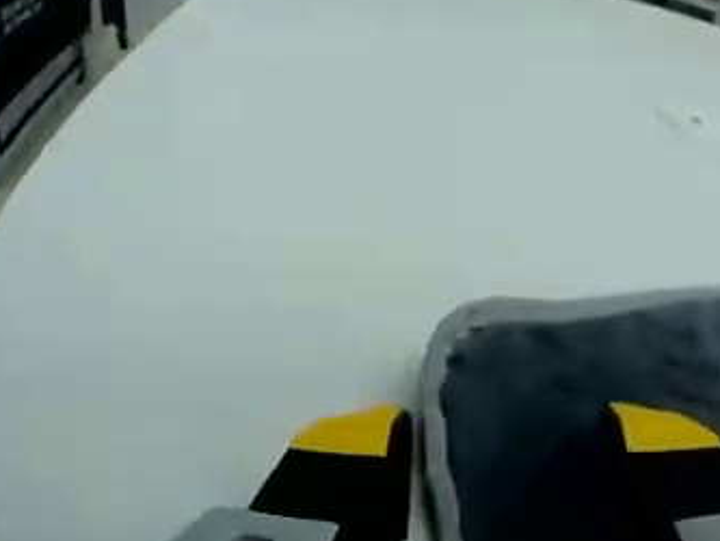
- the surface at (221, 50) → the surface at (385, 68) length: 0.134 meters.
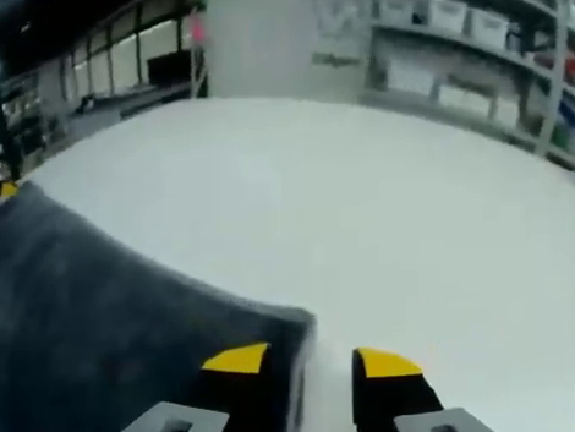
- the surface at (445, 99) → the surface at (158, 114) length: 1.987 meters.
